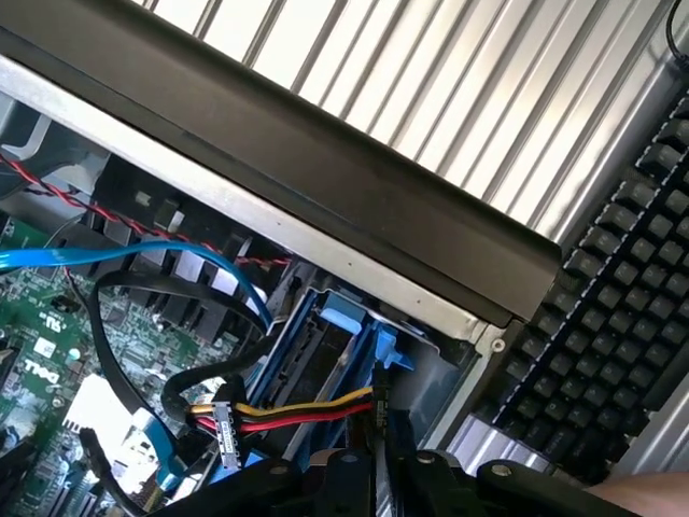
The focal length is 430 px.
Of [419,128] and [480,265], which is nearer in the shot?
[480,265]

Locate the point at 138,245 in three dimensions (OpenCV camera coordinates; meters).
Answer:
(-0.091, -0.008, 0.187)

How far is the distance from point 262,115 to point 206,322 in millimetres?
128

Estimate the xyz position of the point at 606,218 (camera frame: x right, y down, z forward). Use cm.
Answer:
(18.1, -3.1, 28.9)

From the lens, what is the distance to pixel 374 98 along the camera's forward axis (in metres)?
0.308

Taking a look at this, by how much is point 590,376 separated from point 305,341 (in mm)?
235

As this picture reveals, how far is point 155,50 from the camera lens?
0.464 feet

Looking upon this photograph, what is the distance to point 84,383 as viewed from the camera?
0.303 meters

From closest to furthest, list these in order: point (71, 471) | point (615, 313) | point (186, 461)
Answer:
point (186, 461) < point (615, 313) < point (71, 471)

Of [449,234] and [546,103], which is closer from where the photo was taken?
[449,234]

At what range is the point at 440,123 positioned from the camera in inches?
12.20

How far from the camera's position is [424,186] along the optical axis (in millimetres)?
149

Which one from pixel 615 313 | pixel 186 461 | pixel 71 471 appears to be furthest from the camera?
pixel 71 471

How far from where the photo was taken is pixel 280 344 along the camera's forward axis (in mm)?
176

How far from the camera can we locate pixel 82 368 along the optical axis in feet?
1.014

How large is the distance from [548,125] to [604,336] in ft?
0.517

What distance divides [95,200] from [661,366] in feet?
1.247

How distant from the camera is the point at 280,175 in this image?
0.475 feet

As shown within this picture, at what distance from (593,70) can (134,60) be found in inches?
12.22

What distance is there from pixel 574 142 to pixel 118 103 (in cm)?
30.3

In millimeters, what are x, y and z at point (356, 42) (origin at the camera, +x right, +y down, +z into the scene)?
(9, -159, 303)

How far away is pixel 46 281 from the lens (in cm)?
30.1
